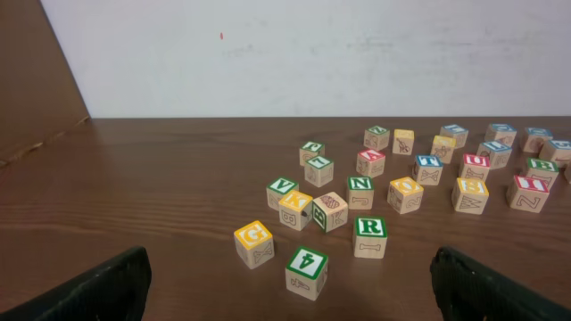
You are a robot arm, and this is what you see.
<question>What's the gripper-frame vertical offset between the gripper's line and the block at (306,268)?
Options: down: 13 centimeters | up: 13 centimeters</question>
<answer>down: 13 centimeters</answer>
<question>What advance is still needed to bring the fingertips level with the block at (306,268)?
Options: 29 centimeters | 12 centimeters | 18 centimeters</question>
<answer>12 centimeters</answer>
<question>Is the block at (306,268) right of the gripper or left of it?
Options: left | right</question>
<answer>right</answer>
